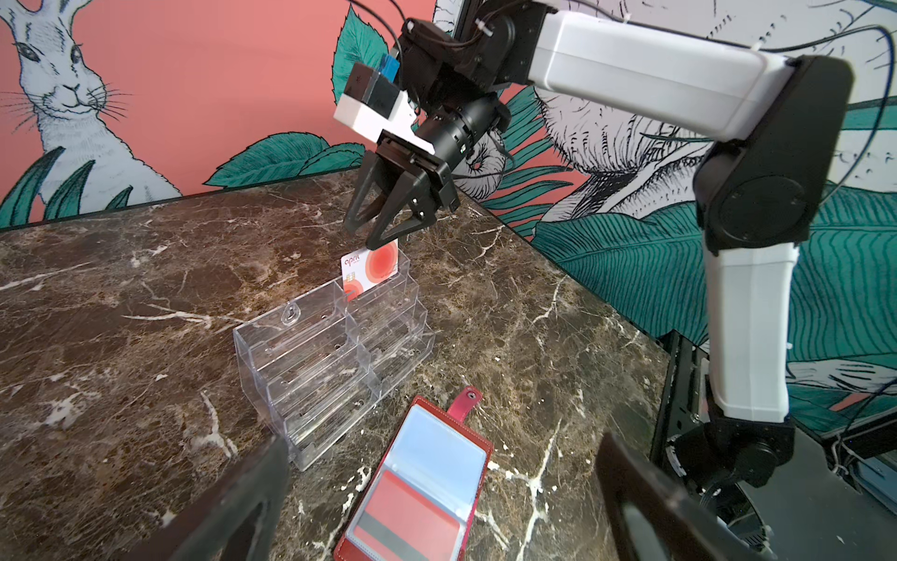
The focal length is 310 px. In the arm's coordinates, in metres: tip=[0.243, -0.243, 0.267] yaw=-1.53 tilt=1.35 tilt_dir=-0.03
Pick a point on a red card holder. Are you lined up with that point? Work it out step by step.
Red card holder: pixel (406, 528)
Where the gripper would land if it went straight down: below the picture
Offset right in the picture ≈ 0.049 m
Offset up in the picture ≈ 0.038 m
Picture right, in the arm's axes = (cos(yaw), sin(yaw)) = (cos(-1.53), sin(-1.53)) = (0.041, -0.999)
Picture up, in the arm's axes = (-sin(yaw), cos(yaw)) = (0.999, 0.041)
Move = offset right × picture right + offset up × picture up = 0.049 × (0.041, -0.999) + 0.038 × (0.999, 0.041) = (0.040, -0.047) m
New position = tip + move = (0.243, -0.243) + (0.040, -0.047) = (0.283, -0.290) m
Distance to move = √(0.040² + (-0.047)²) = 0.062 m
Lined up (within 0.02 m)? 0.062 ≥ 0.02, so no
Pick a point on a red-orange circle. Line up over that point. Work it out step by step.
Red-orange circle: pixel (378, 262)
Where the gripper would land if it went straight down: below the picture
Offset right in the picture ≈ -0.026 m
Offset up in the picture ≈ 0.257 m
Picture right, in the arm's axes = (cos(yaw), sin(yaw)) = (cos(-1.53), sin(-1.53)) = (0.041, -0.999)
Picture up, in the arm's axes = (-sin(yaw), cos(yaw)) = (0.999, 0.041)
Move = offset right × picture right + offset up × picture up = -0.026 × (0.041, -0.999) + 0.257 × (0.999, 0.041) = (0.256, 0.037) m
New position = tip + move = (0.243, -0.243) + (0.256, 0.037) = (0.499, -0.206) m
Distance to move = √(0.256² + 0.037²) = 0.259 m
Lined up to begin with (within 0.02 m)? 0.259 ≥ 0.02, so no
